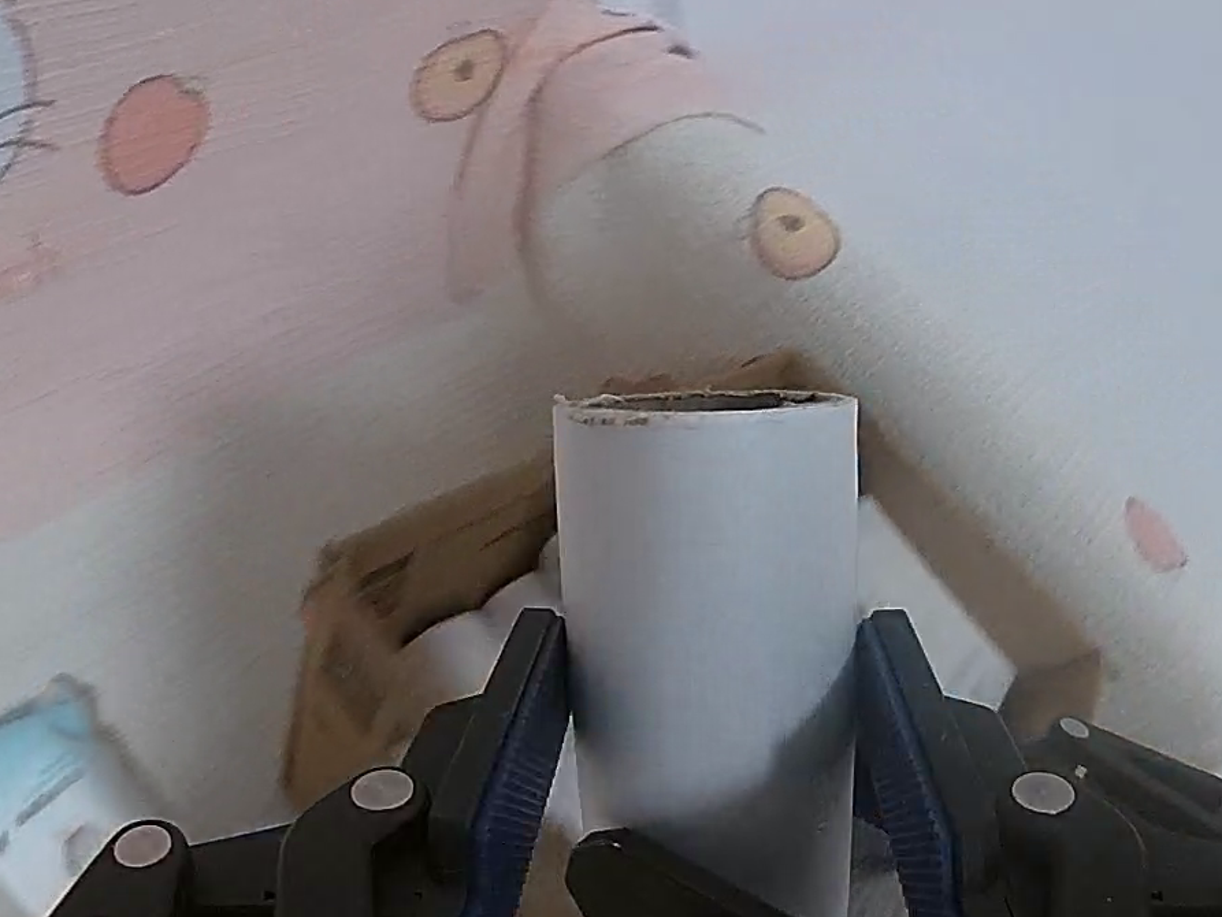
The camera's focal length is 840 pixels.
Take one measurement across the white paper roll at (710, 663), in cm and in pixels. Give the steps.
Actual size: about 3.8 cm
Opposite edges: (571, 663), (849, 663)
Apparent size = 849 - 571 = 278 px
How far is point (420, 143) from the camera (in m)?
0.518
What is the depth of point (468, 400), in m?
0.568
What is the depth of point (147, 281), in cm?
39.5
